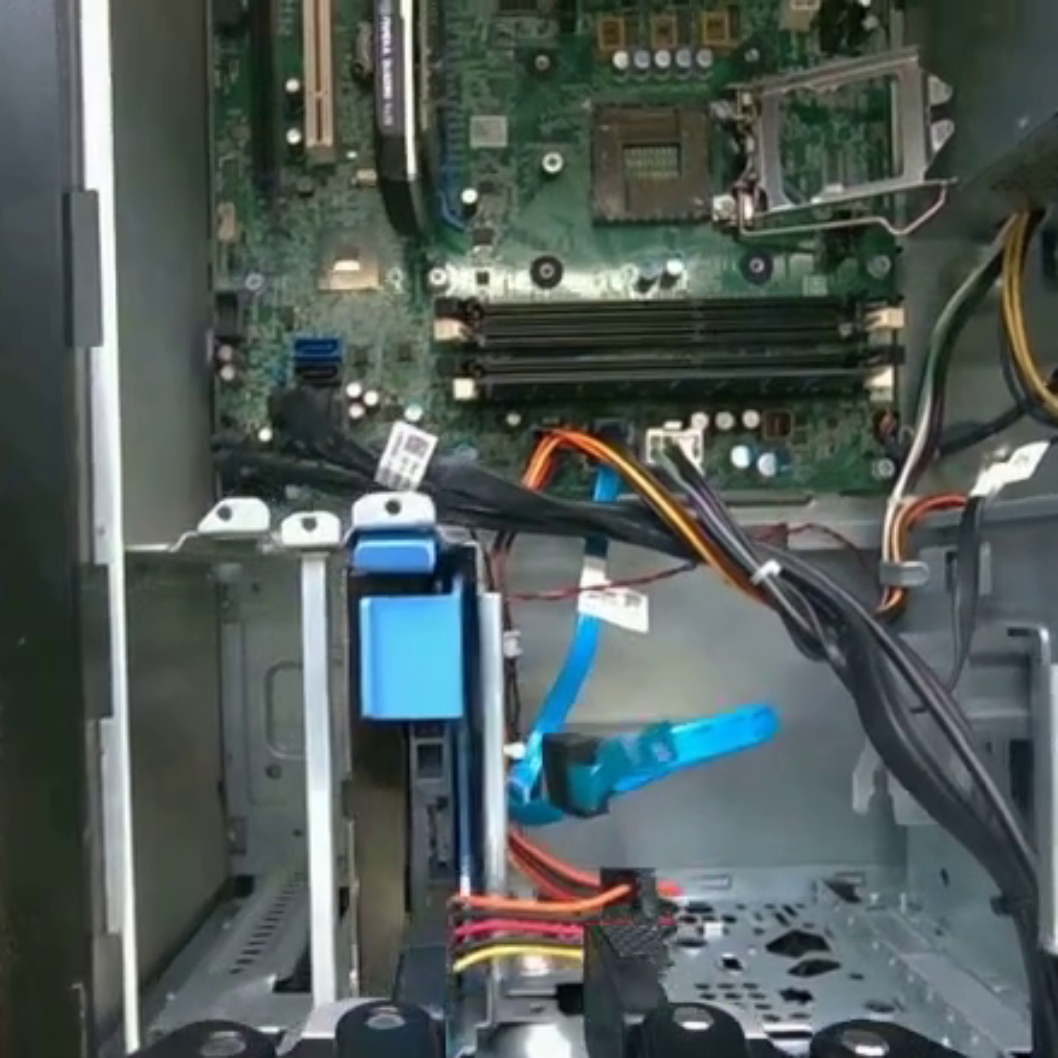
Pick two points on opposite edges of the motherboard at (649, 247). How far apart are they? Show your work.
Actual size ≈ 24.3 cm
Edge pixels: (215, 247), (897, 247)
Size in pixels = 897 − 215 = 682 px
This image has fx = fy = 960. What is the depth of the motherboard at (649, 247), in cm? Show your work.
Distance from the camera = focal length × actual size / size in pixels = 960 × 24.3 / 682 = 34.2 cm
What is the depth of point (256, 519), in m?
0.203
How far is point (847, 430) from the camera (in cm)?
33.9
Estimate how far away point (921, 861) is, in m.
0.336
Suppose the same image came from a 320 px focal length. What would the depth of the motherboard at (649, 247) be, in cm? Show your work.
Distance from the camera = focal length × actual size / size in pixels = 320 × 24.3 / 682 = 11.4 cm
